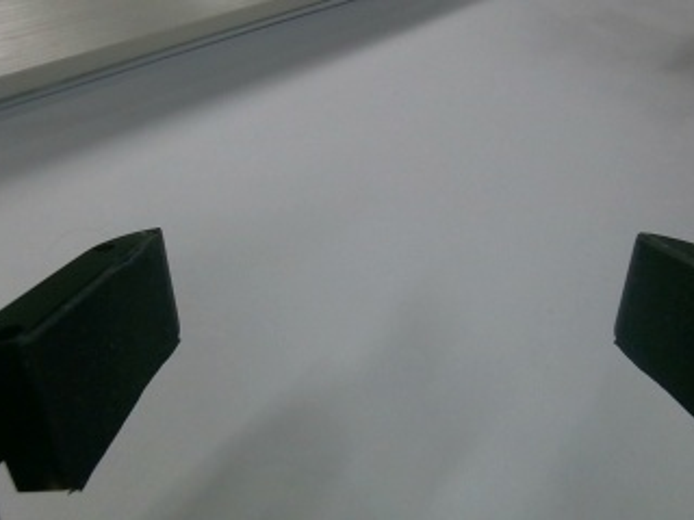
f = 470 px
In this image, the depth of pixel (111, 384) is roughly 7 cm.
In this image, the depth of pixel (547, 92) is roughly 28 cm.
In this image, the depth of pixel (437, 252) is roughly 19 cm.
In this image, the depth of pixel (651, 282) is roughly 8 cm.
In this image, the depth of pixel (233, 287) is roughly 16 cm.
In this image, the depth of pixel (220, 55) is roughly 25 cm.
